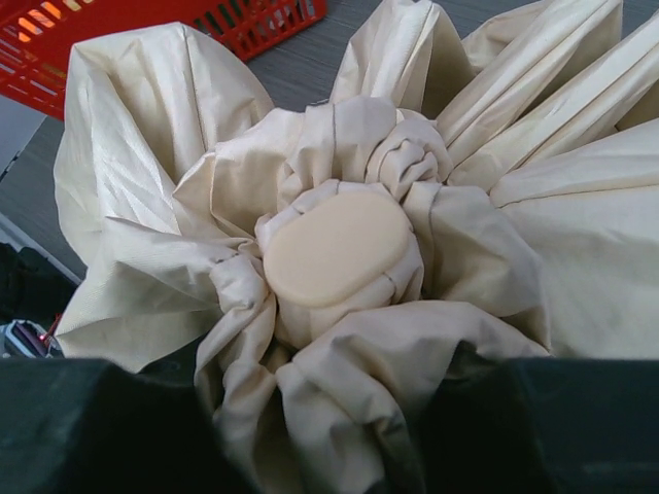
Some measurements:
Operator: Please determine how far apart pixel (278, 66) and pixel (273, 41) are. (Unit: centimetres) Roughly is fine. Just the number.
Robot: 3
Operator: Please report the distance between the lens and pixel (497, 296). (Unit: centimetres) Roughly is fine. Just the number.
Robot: 8
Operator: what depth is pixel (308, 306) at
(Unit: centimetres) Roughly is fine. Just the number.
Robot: 8
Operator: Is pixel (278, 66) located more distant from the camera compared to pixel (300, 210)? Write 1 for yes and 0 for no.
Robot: 1
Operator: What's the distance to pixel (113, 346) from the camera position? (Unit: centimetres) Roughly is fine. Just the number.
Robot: 11
